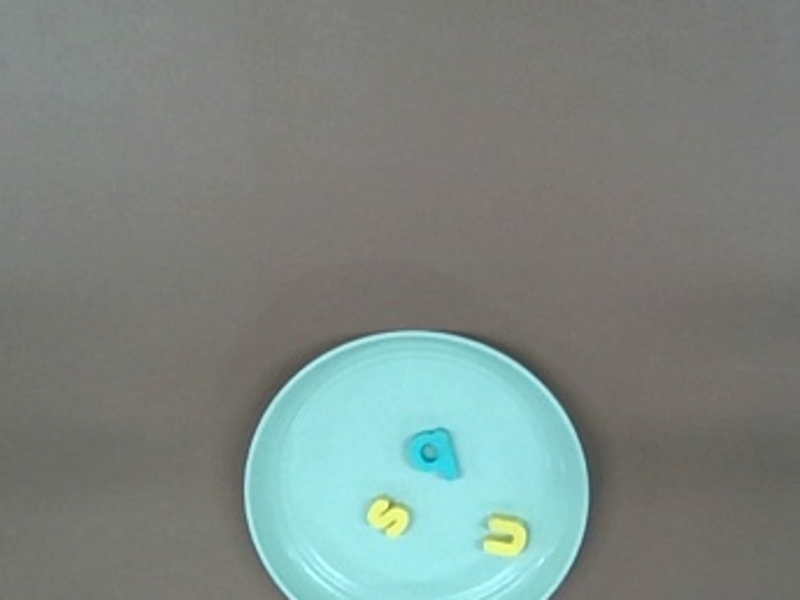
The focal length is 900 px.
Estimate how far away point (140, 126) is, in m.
0.497
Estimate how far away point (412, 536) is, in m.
0.545
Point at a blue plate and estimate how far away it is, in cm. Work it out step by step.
Pixel: (429, 426)
Opposite edges: (245, 491), (587, 491)
Size in the image = 587 - 245 = 342 px
Real size ≈ 19.7 cm
Depth = focal length × real size / size in the image = 900 × 19.7 / 342 = 51.8 cm
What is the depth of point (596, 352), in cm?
51.8
